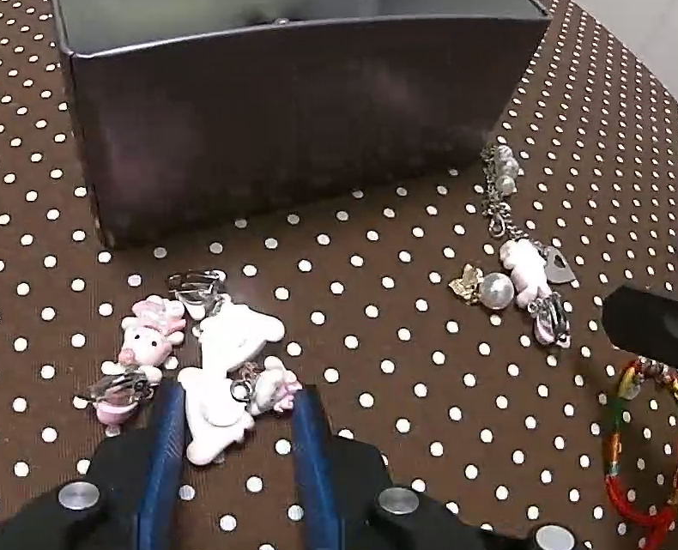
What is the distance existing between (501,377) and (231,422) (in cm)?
8.1

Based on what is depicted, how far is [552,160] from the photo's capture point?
21.4 centimetres

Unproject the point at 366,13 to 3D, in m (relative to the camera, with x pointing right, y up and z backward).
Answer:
(0.017, 0.117, -0.218)

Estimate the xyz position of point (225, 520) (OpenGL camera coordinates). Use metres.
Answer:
(-0.025, -0.058, -0.113)

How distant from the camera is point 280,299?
147 mm

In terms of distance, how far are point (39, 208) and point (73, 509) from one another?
0.11 metres

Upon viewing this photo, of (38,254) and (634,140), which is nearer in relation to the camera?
(38,254)

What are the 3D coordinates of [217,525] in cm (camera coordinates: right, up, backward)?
(-2.6, -5.9, -11.2)

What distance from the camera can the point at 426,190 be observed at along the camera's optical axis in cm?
18.3

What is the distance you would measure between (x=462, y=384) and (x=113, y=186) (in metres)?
0.11

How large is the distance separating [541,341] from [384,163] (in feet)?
0.25

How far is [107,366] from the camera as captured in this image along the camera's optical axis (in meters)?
0.12

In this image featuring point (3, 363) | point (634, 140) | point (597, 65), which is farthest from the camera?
point (597, 65)

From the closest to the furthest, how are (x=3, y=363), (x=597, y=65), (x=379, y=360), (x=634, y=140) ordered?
1. (x=3, y=363)
2. (x=379, y=360)
3. (x=634, y=140)
4. (x=597, y=65)

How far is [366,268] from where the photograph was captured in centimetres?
15.9

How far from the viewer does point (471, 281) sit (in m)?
0.17

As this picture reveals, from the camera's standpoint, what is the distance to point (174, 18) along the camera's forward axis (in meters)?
0.18

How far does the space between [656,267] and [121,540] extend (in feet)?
0.72

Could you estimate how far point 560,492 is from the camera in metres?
0.14

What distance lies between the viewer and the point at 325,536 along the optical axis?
7.4cm

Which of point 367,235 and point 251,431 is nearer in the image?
point 251,431

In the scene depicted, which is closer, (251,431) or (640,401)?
(251,431)

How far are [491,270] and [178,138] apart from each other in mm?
108
